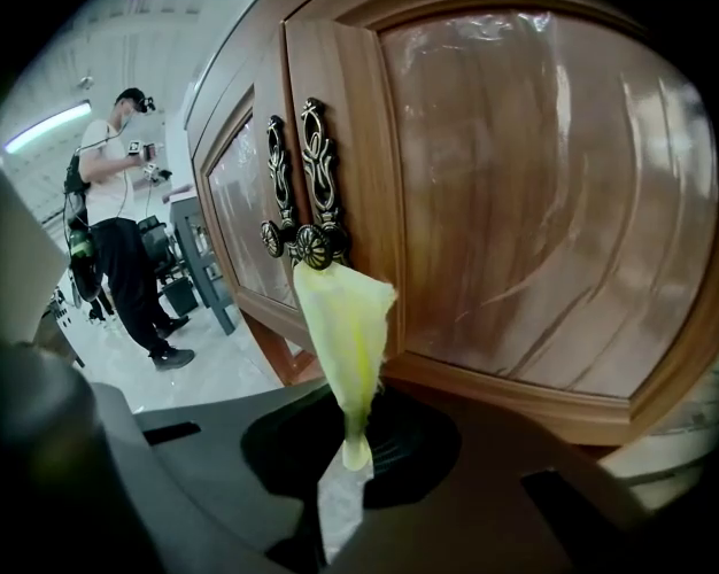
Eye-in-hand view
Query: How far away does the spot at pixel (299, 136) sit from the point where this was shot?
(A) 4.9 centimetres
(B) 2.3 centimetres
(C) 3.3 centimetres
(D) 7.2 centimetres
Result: (D) 7.2 centimetres
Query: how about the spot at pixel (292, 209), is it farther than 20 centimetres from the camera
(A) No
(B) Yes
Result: (A) No
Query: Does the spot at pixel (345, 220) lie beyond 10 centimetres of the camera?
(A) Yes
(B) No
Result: (B) No
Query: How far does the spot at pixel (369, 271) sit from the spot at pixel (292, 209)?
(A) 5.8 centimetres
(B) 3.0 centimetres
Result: (A) 5.8 centimetres
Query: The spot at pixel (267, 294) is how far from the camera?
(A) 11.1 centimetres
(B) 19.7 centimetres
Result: (B) 19.7 centimetres
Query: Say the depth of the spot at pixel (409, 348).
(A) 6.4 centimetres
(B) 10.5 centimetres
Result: (B) 10.5 centimetres
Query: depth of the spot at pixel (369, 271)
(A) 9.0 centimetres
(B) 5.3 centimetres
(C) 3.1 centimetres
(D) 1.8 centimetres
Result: (A) 9.0 centimetres
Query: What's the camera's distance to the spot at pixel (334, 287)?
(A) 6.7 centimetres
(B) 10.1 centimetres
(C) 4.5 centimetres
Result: (B) 10.1 centimetres
